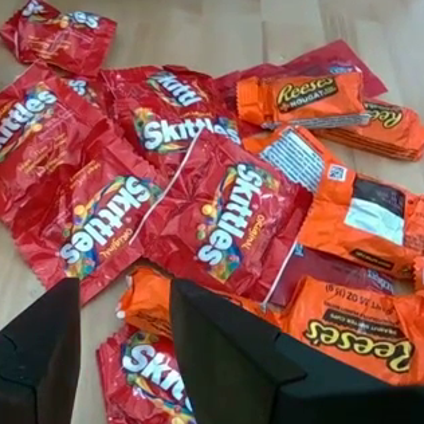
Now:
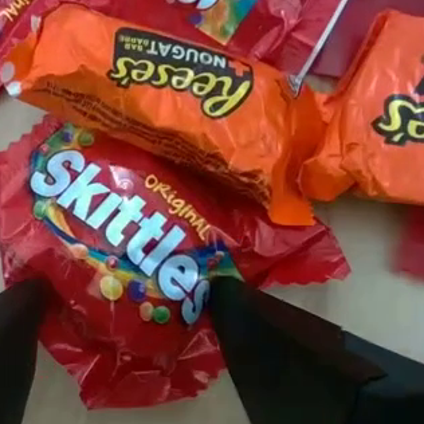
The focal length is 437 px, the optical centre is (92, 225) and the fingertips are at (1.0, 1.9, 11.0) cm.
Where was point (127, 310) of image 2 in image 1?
out of view
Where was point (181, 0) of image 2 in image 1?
[201, 259]
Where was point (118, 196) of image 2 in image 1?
[176, 372]
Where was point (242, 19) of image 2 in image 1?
[232, 271]
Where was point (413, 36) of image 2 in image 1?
[319, 291]
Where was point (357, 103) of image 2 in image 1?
[294, 322]
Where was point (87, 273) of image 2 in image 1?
[163, 415]
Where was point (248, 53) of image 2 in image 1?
[236, 289]
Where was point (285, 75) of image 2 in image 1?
[257, 304]
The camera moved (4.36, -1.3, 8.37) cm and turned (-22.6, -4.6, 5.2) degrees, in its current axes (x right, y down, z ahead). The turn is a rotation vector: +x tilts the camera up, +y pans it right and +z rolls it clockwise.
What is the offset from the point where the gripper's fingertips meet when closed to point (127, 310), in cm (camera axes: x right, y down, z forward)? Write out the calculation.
Match in image 1: out of view, so can't triangulate
Depth ≈ 9.8 cm
Right of the camera = (x - centre x) · depth / focal length = (127 - 92) · 9.8 / 437 = 0.8 cm
Down from the camera = (y - centre y) · depth / focal length = (310 - 225) · 9.8 / 437 = 1.9 cm
Offset = (right, down, depth) - fingertips = (0.8, 1.9, 9.8) - (1.0, 1.9, 11.0) = (-0.2, 0.0, -1.2) cm
Is that point where the fingertips would close? yes
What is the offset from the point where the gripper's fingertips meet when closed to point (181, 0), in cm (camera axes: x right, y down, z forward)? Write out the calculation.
Match in image 1: (201, 259)
Lens distortion: small
With the camera's turn undone = (201, 259) rotated by (22.6, 4.6, -5.2) degrees = (241, 68)
Disparity in y = 68 - 0 = 68 px
Pixels from centre = 68 - 225 = -157 px
Depth = (focal length · move down - pixels from centre · move ahead) / disparity = (437 · (-1.3) - (-157) · 8.37) / 68 = (-568.1 - (-1314.09)) / 68 = 745.99 / 68 = 11.0 cm
Right of the camera = (x - centre x) · depth / focal length = (181 - 92) · 11.0 / 437 = 2.2 cm
Down from the camera = (y - centre y) · depth / focal length = (0 - 225) · 11.0 / 437 = -5.7 cm
Offset = (right, down, depth) - fingertips = (2.2, -5.7, 11.0) - (1.0, 1.9, 11.0) = (1.2, -7.6, 0.0) cm
Is that point where the fingertips would close? no
